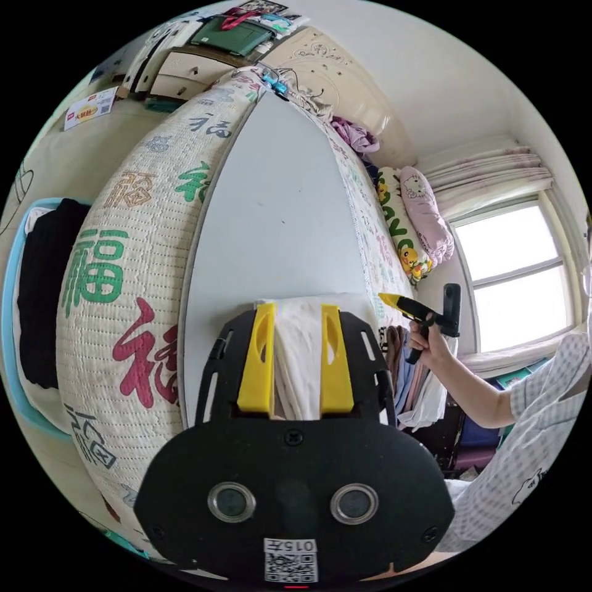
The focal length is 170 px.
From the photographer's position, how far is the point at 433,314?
25.6 centimetres

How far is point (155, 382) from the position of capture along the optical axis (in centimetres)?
12.2

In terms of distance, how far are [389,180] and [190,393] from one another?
5.591 feet

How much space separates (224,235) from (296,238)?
137mm

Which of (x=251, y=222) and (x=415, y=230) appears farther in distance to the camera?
(x=415, y=230)

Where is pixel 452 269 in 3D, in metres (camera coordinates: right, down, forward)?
(1.445, -0.304, 1.221)

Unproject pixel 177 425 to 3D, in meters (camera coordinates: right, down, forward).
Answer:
(-0.126, 0.128, 0.122)

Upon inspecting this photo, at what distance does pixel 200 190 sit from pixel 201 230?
0.265ft

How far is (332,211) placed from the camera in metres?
0.435

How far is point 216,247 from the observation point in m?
0.188

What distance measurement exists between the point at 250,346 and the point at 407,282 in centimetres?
141.5

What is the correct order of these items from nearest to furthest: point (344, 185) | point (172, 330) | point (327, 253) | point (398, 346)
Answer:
point (172, 330)
point (327, 253)
point (398, 346)
point (344, 185)

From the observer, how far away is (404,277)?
110.1 centimetres

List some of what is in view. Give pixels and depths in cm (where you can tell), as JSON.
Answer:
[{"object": "quilt", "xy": [123, 246]}, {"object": "blue basket", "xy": [12, 345]}, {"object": "white long sleeve", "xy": [298, 358]}, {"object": "grey board", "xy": [277, 209], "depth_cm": 27.8}]

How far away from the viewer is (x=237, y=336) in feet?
0.293

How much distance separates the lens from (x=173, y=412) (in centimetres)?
12.5

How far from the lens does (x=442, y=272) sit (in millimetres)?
1297

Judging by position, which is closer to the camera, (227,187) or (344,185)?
(227,187)
